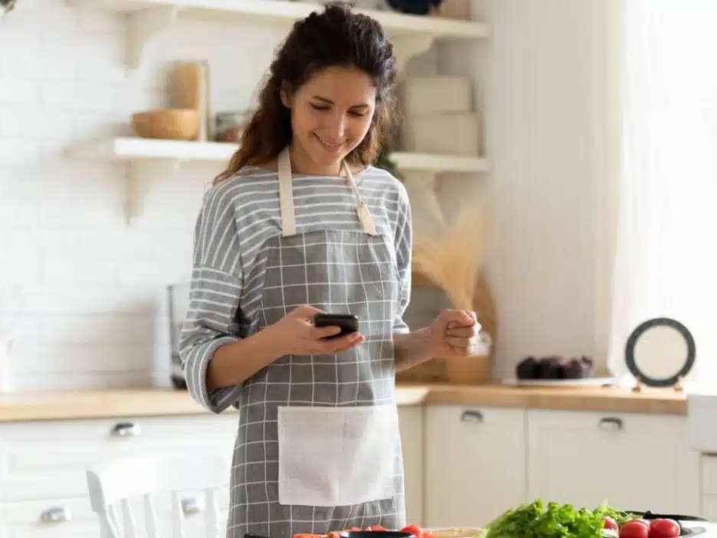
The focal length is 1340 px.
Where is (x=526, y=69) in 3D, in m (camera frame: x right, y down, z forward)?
(0.56, -0.67, 4.50)

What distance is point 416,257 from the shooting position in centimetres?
426

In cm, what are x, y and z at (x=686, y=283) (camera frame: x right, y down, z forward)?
(99, 5, 404)

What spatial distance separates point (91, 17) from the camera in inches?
163

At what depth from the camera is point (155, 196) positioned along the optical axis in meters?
4.21

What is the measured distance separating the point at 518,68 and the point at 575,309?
85cm

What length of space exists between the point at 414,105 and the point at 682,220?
40.4 inches

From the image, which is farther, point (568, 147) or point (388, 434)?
point (568, 147)

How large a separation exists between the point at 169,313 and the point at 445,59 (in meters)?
1.44

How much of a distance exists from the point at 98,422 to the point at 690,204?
6.13ft

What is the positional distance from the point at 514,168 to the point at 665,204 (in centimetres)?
63

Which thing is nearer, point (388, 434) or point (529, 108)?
point (388, 434)

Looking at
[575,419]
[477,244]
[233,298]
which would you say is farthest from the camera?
[477,244]

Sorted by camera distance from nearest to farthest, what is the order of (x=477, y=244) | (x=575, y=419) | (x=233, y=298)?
1. (x=233, y=298)
2. (x=575, y=419)
3. (x=477, y=244)

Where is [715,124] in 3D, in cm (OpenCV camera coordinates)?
(106, -43, 401)

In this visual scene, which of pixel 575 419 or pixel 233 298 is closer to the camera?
pixel 233 298

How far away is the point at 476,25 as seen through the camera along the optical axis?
458 centimetres

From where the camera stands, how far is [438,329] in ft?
7.26

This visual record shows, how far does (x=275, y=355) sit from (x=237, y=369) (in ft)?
0.27

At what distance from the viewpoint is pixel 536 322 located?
14.5 feet

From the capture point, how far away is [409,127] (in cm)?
461

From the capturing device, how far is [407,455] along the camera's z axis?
3952 millimetres

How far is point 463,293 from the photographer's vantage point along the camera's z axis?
14.1 feet
